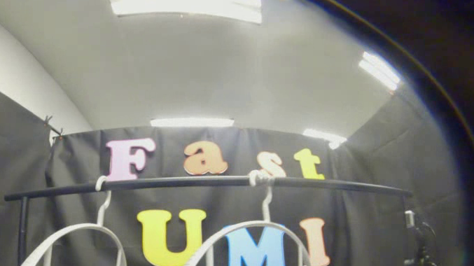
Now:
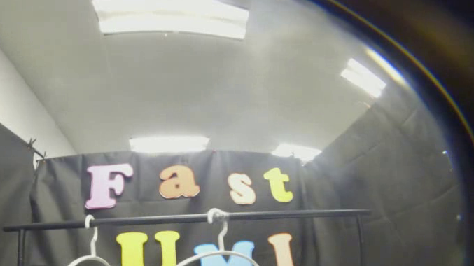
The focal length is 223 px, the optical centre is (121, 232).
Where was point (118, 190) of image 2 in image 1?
[140, 165]
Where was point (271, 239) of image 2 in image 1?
[302, 223]
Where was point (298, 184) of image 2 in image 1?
[329, 167]
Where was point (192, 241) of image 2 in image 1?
[219, 221]
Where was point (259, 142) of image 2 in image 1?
[286, 123]
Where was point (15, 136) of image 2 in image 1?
[29, 113]
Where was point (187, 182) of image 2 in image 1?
[214, 158]
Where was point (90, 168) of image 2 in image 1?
[110, 143]
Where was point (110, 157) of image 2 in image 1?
[130, 132]
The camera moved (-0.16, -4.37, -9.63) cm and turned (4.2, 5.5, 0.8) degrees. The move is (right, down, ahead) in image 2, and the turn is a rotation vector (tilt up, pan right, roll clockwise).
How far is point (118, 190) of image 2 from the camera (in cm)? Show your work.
Same point in image 1: (140, 165)
Lens distortion: too large to triangulate
Depth ≈ 127.0 cm
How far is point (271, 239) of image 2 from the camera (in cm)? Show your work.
Same point in image 1: (302, 223)
Lens distortion: too large to triangulate
Depth ≈ 100.7 cm
